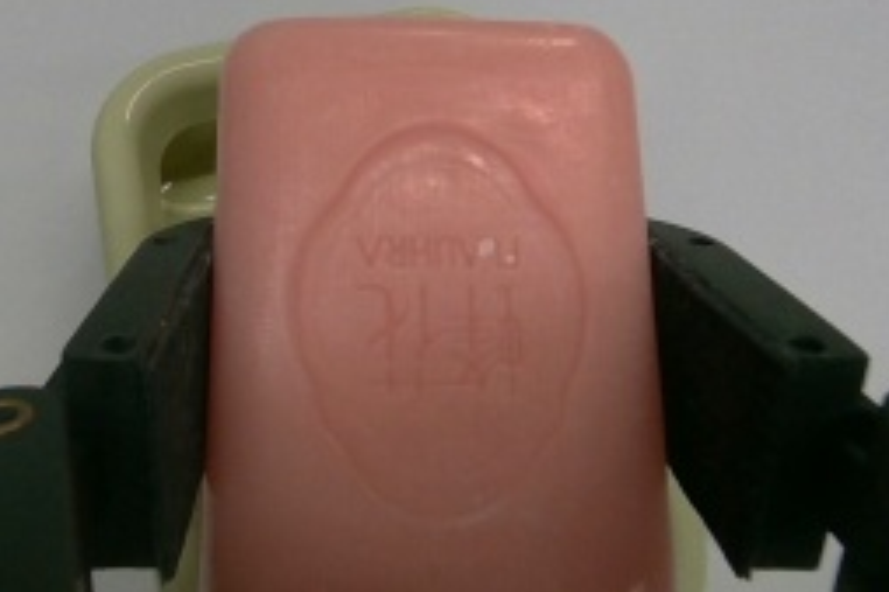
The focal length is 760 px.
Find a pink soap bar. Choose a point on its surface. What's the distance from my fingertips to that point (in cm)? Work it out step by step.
Where the fingertips would meet: at (412, 275), depth ≈ 11.2 cm
Pink soap bar: at (439, 506), depth ≈ 7.7 cm
Ahead = object depth − fingertip depth = 7.7 − 11.2 = -3.5 cm
Right of the fingertips ≈ -0.1 cm
Down from the fingertips ≈ 2.1 cm
Total distance = √(ahead² + right² + down²) = √((-3.5)² + (-0.1)² + 2.1²) = 4.1 cm
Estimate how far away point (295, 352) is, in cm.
8.0
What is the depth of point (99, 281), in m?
0.159
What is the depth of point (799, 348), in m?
0.070
